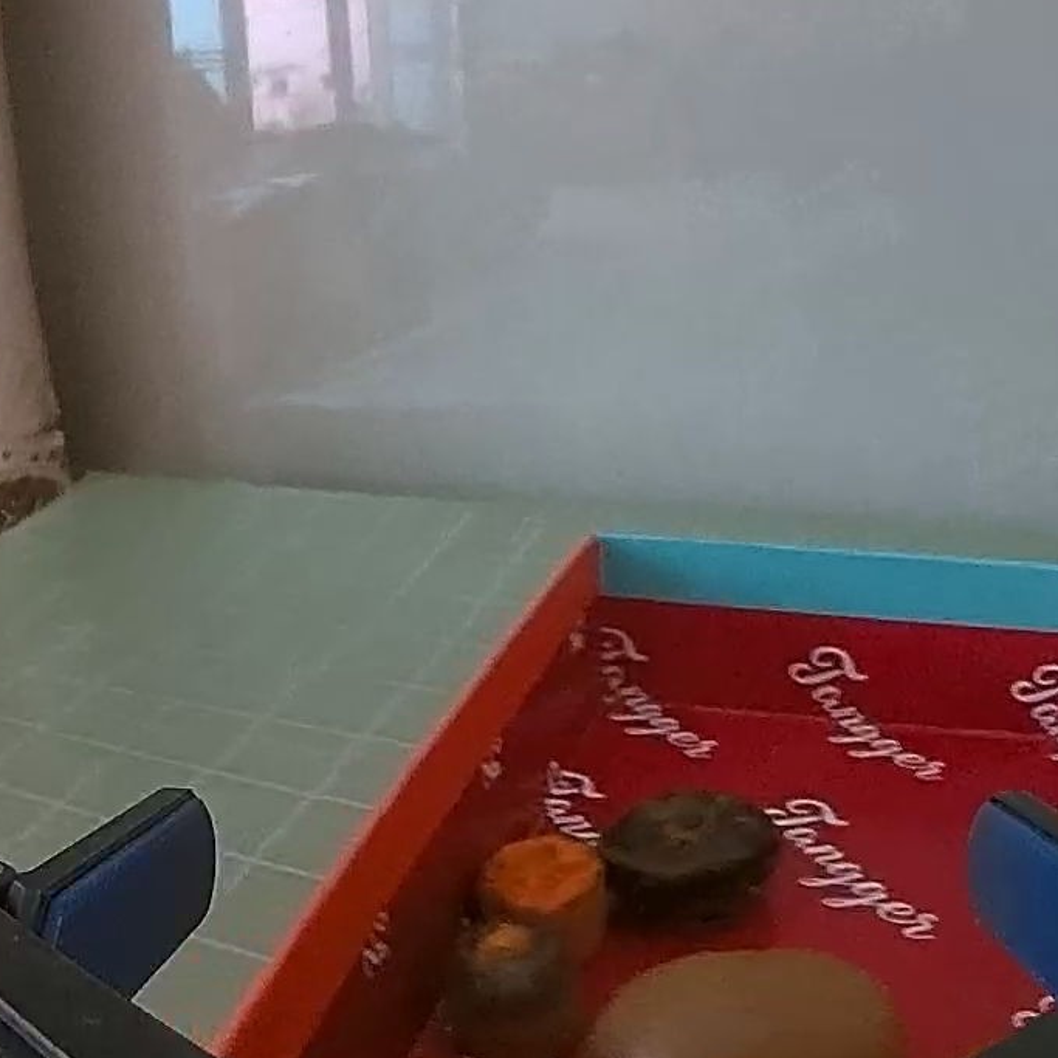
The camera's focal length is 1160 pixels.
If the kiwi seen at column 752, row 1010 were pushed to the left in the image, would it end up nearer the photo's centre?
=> Yes.
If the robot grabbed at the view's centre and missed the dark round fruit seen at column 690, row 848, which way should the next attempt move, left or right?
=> Right.
